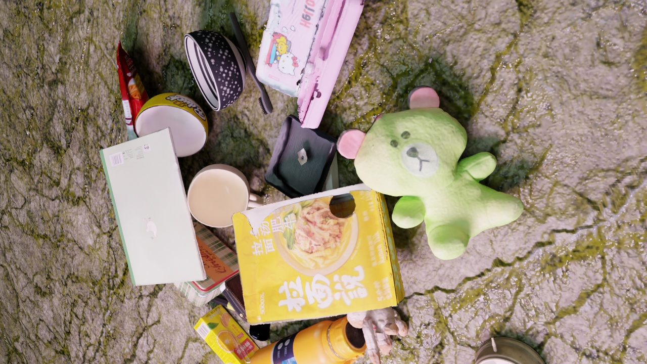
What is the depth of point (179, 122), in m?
0.76
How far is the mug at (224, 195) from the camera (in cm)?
76.8
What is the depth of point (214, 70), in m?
0.68
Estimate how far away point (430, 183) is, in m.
0.51
